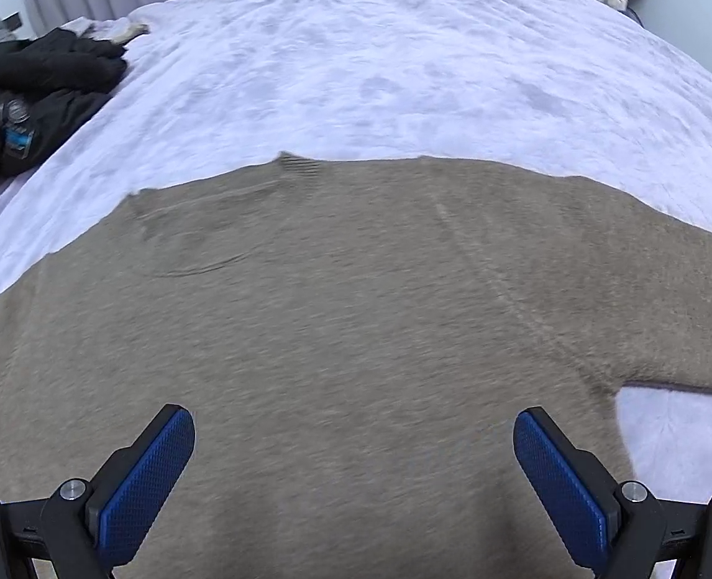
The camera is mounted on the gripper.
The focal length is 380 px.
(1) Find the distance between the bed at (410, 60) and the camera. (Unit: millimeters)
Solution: 366mm
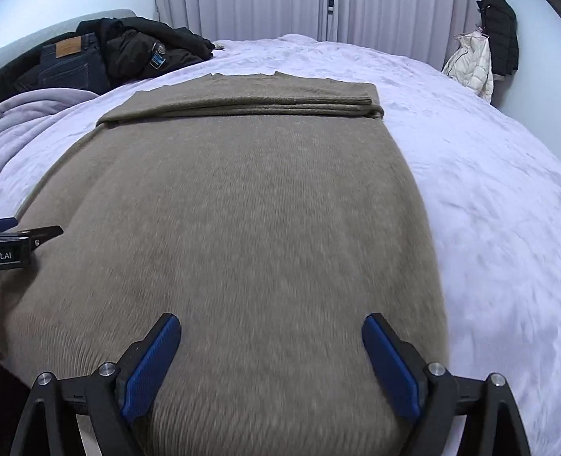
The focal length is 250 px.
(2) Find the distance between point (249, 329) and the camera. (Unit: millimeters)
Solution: 93mm
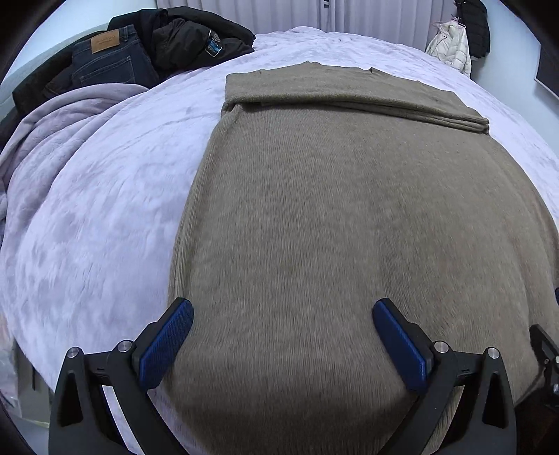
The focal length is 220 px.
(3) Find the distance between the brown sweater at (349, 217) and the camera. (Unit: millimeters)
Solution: 124mm
